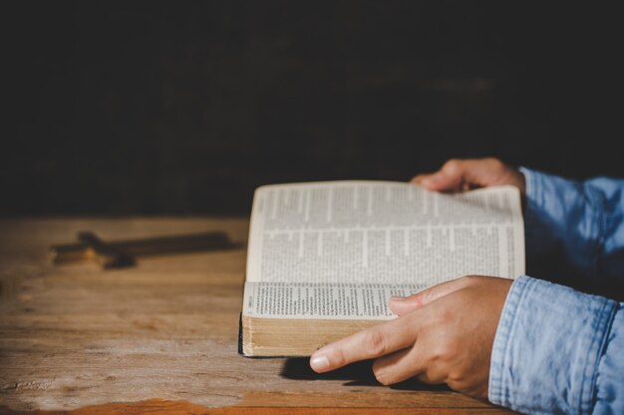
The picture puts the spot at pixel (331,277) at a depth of 71.1 centimetres.
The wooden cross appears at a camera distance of 87.6 centimetres.
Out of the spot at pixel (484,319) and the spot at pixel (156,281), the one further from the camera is the spot at pixel (156,281).
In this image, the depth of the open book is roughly 72.3 centimetres.
